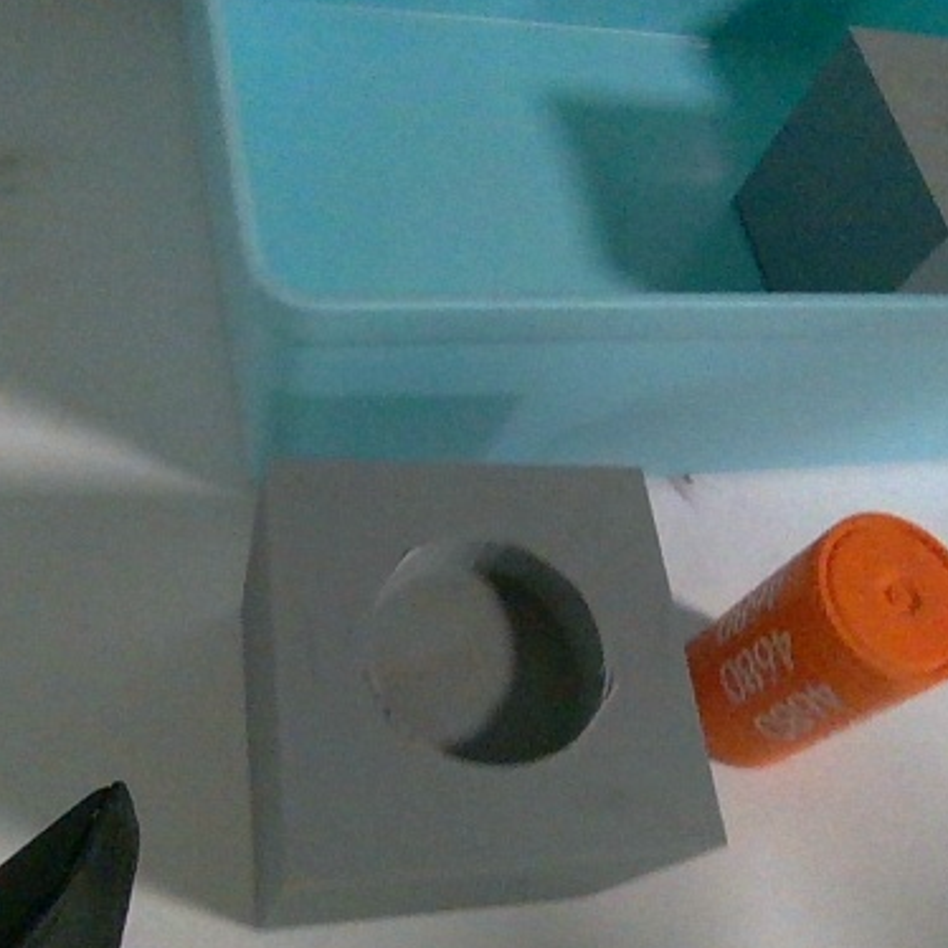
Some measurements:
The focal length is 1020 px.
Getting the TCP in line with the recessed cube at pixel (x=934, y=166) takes fifteen centimetres to the right and three centimetres up.
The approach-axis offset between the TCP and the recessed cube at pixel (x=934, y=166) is twenty-seven centimetres.
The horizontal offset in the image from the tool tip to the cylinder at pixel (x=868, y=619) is nine centimetres to the right.
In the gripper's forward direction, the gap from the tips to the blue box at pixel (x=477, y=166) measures thirty-three centimetres.
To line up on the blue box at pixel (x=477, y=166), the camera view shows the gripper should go up.
